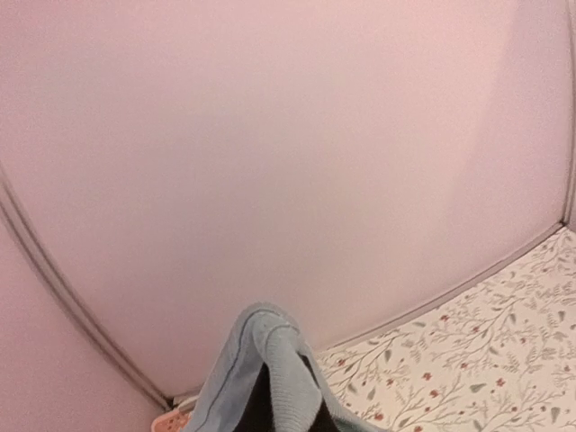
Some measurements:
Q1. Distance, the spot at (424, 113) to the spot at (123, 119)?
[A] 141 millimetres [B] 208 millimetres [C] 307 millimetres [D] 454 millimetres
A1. [D] 454 millimetres

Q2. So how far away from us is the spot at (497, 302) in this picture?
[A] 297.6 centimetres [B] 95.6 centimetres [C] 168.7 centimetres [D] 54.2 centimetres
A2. [D] 54.2 centimetres

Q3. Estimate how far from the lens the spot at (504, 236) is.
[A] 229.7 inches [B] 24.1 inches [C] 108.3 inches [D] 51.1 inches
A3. [B] 24.1 inches

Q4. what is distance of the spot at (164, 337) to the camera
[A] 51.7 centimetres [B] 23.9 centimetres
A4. [A] 51.7 centimetres

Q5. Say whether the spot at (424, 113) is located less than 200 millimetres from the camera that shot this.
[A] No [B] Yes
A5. [A] No

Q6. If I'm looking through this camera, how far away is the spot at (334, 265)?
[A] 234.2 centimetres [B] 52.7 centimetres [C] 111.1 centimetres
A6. [B] 52.7 centimetres

